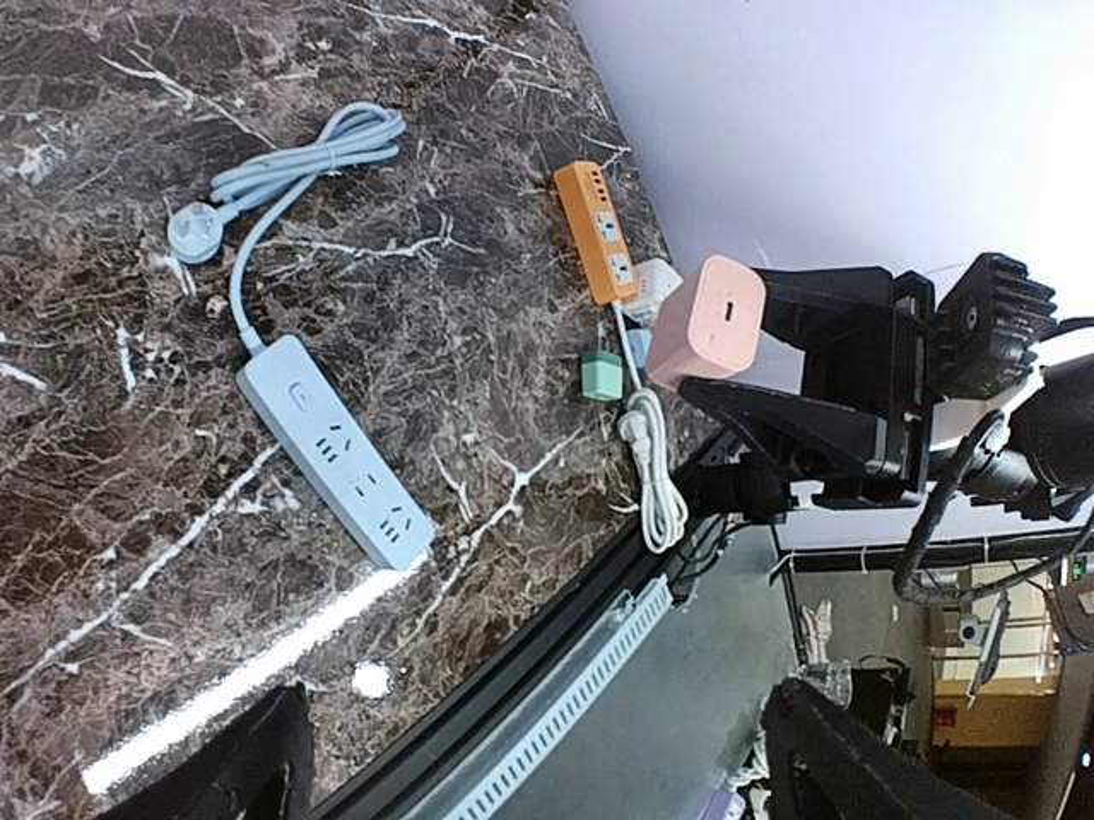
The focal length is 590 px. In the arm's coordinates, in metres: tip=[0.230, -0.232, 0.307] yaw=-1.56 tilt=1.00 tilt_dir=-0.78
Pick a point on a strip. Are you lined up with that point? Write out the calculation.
Strip: pixel (334, 448)
Going straight down, the gripper lands at: (169, 583)
Gap right in the picture ≈ 0.097 m
Gap up in the picture ≈ 0.089 m
Picture right, in the arm's axes = (cos(yaw), sin(yaw)) = (cos(-1.56), sin(-1.56)) = (0.011, -1.000)
Picture up, in the arm's axes = (-sin(yaw), cos(yaw)) = (1.000, 0.011)
Move = gap right · picture right + gap up · picture up = 0.097 · (0.011, -1.000) + 0.089 · (1.000, 0.011) = (0.090, -0.096) m
Target = tip + move = (0.230, -0.232) + (0.090, -0.096) = (0.320, -0.328) m
Distance to move = √(0.090² + (-0.096)²) = 0.132 m
Lined up (within 0.02 m)? 0.132 ≥ 0.02, so no
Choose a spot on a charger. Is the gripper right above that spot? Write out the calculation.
Charger: pixel (706, 323)
Going straight down, the gripper lands at: (169, 583)
Gap right in the picture ≈ 0.103 m
Gap up in the picture ≈ 0.105 m
Picture right, in the arm's axes = (cos(yaw), sin(yaw)) = (cos(-1.56), sin(-1.56)) = (0.011, -1.000)
Picture up, in the arm's axes = (-sin(yaw), cos(yaw)) = (1.000, 0.011)
Move = gap right · picture right + gap up · picture up = 0.103 · (0.011, -1.000) + 0.105 · (1.000, 0.011) = (0.106, -0.102) m
Target = tip + move = (0.230, -0.232) + (0.106, -0.102) = (0.336, -0.334) m
Distance to move = √(0.106² + (-0.102)²) = 0.147 m
Lined up (within 0.02 m)? 0.147 ≥ 0.02, so no
